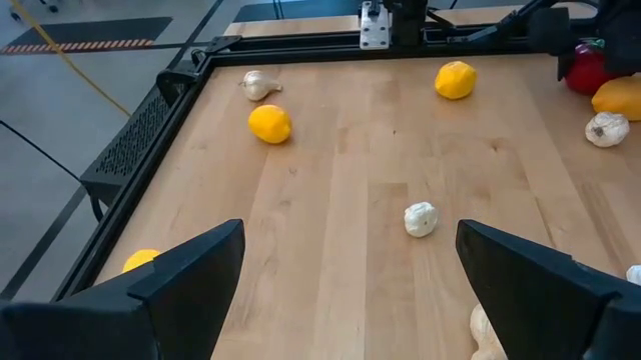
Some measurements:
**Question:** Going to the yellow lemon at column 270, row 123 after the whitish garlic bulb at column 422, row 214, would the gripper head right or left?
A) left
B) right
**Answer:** A

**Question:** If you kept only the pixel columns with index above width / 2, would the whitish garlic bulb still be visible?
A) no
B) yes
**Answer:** B

